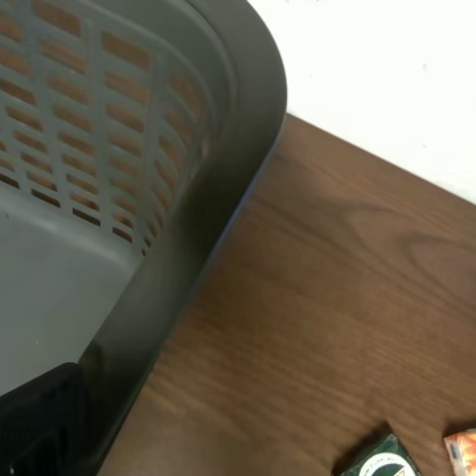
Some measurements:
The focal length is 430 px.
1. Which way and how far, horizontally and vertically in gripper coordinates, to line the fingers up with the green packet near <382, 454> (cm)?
right: 8 centimeters, then down: 25 centimeters
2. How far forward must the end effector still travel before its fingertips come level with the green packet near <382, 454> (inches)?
7 inches
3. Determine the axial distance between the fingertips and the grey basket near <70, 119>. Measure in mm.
192 millimeters
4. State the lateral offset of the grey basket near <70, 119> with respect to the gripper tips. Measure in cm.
left: 13 centimeters
